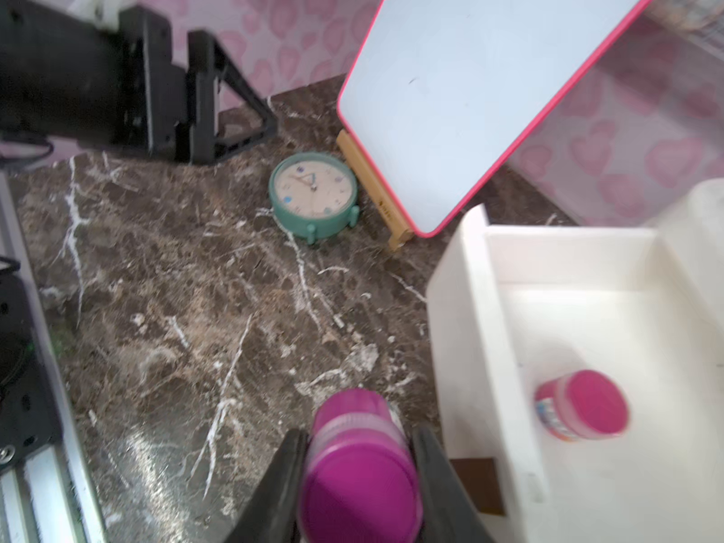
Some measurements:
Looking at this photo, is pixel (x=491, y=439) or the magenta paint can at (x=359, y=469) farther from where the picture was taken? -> pixel (x=491, y=439)
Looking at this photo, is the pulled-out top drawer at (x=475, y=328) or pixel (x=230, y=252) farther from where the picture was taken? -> pixel (x=230, y=252)
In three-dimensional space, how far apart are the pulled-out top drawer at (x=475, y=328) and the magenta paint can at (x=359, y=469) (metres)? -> ~0.103 m
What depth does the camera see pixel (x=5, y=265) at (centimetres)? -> ~34.2 cm
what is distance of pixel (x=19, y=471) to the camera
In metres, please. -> ~0.262 m
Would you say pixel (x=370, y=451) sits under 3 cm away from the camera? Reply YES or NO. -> NO
